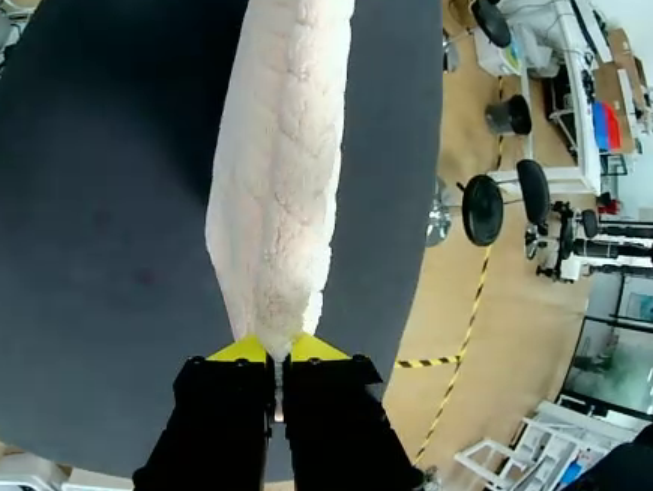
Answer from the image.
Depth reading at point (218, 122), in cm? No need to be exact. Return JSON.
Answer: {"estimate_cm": 35}
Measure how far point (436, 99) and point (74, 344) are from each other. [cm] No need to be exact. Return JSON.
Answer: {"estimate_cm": 68}
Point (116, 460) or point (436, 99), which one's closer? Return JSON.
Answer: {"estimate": "point (116, 460)"}
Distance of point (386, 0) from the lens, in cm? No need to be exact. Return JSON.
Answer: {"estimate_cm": 45}
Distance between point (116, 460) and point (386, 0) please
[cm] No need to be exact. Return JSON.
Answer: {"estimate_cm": 89}
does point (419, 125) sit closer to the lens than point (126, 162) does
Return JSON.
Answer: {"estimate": false}
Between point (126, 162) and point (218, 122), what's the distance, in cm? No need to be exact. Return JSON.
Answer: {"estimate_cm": 12}
